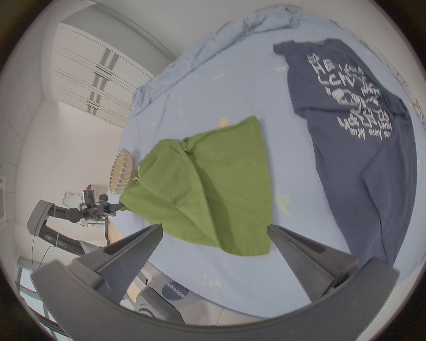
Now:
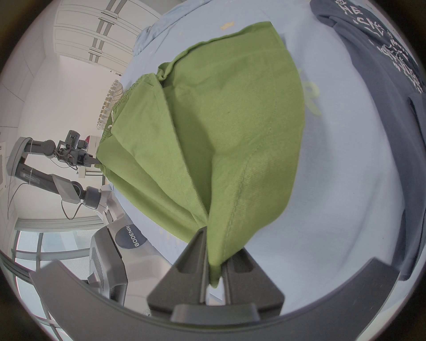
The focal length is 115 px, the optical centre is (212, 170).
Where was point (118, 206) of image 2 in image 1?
[151, 268]
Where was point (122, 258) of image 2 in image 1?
[176, 308]
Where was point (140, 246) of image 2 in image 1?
[186, 296]
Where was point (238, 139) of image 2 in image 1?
[250, 235]
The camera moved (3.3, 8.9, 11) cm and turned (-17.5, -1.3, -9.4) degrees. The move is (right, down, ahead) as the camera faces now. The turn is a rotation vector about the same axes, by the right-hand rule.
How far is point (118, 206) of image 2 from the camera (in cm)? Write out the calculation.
Match in image 1: (151, 268)
Lens distortion: too large to triangulate
Depth by eye ≈ 28.8 cm
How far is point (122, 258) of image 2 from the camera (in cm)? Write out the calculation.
Match in image 1: (176, 308)
Lens distortion: too large to triangulate
Depth by eye ≈ 14.3 cm
